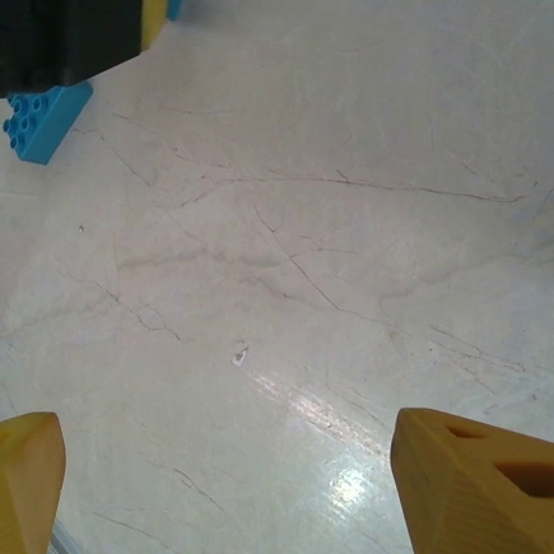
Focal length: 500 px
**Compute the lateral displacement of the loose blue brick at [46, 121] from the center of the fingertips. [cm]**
10.8 centimeters to the left.

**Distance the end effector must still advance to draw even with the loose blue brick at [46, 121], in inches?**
Around 9.5 inches.

